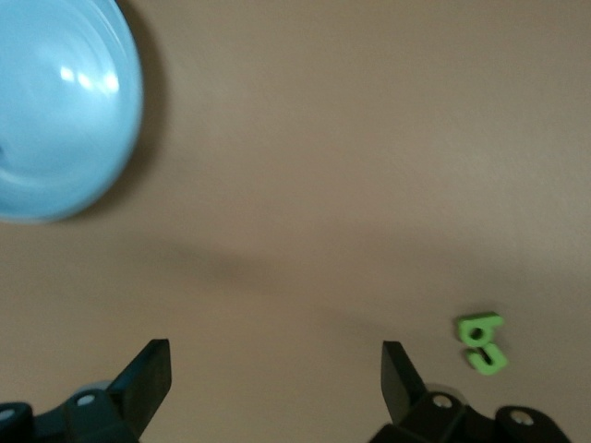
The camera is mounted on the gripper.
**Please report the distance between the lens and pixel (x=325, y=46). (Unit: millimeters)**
About 261 millimeters.

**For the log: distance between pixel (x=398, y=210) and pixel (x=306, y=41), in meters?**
About 0.144 meters.

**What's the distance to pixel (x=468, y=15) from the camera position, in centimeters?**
About 25.2 centimeters.

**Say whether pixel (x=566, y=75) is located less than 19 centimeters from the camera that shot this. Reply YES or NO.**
NO.

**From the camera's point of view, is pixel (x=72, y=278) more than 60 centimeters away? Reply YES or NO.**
NO.

